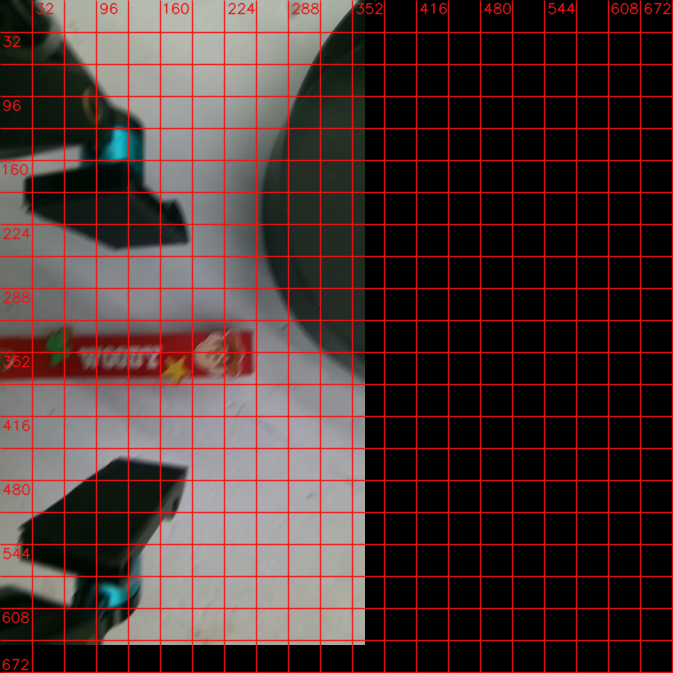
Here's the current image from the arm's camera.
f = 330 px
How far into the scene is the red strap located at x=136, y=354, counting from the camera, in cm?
12.2 cm
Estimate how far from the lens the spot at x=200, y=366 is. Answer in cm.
11.8 cm
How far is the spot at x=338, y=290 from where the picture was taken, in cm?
13.3 cm
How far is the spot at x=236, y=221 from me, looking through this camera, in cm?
13.2 cm
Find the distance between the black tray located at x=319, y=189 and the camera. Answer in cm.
13.1 cm
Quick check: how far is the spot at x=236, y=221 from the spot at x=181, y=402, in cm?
7.6 cm
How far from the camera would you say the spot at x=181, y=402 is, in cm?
13.3 cm
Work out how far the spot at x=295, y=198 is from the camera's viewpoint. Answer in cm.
13.1 cm
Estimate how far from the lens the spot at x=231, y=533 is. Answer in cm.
13.5 cm
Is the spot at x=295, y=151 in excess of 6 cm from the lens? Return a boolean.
true
